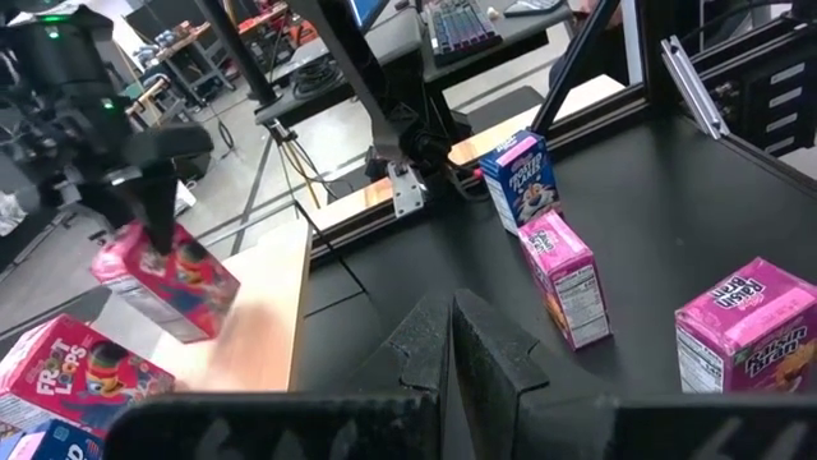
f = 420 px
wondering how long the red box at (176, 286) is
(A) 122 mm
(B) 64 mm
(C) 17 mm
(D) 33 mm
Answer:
(A) 122 mm
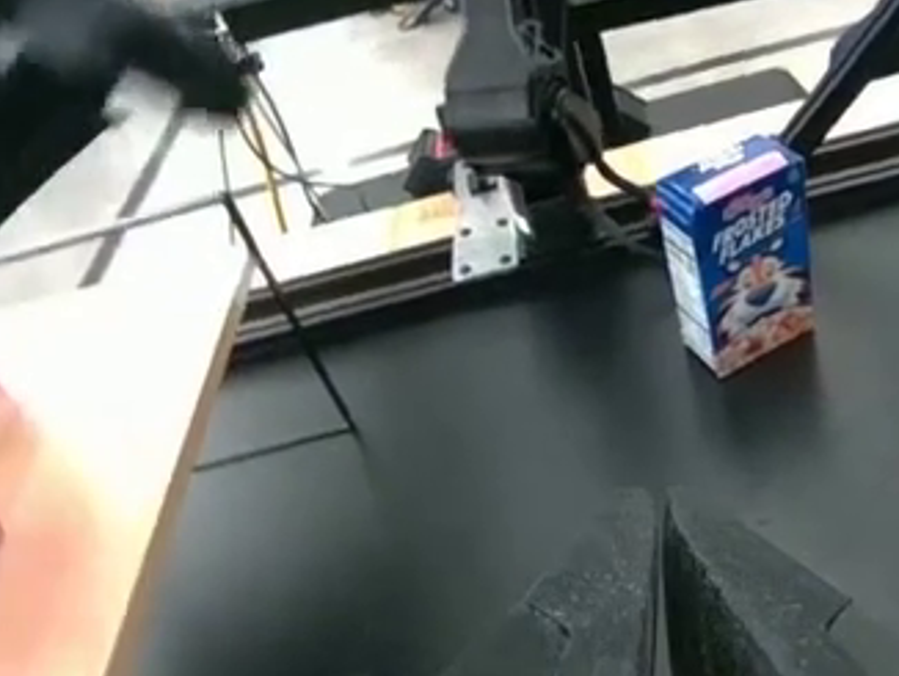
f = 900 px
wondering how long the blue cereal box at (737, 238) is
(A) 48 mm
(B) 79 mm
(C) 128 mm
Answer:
(C) 128 mm
